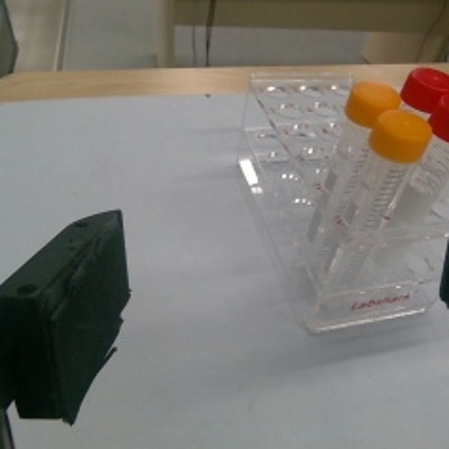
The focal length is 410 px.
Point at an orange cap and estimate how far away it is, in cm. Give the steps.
Location: (400, 137)
Endpoints: (375, 123), (426, 149)
Size in the image = sqrt((426 - 375)**2 + (149 - 123)**2) = 57 px
Real size ~ 2.1 cm
Distance = focal length * real size / size in the image = 410 * 2.1 / 57 = 15.1 cm
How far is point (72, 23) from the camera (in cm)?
221.5
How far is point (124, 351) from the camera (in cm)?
20.4
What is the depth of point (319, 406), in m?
0.196
